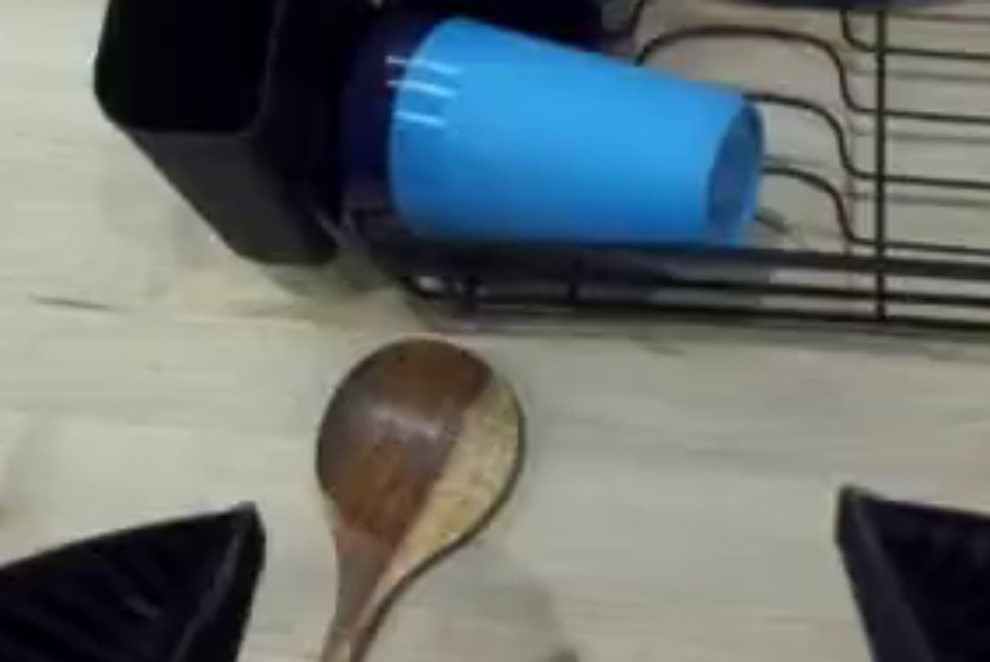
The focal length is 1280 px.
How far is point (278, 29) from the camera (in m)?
0.372
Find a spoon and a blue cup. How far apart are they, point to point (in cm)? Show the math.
Spoon: pixel (421, 436), depth ≈ 44.6 cm
Blue cup: pixel (522, 138), depth ≈ 38.8 cm
Difference in the image plane ≈ 9.8 cm
Depth difference = 44.6 − 38.8 = 5.8 cm
Distance = √(difference in the image plane² + depth difference²) = √(9.8² + 5.8²) = 11.4 cm
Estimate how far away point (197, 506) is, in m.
0.460
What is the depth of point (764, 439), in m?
0.455
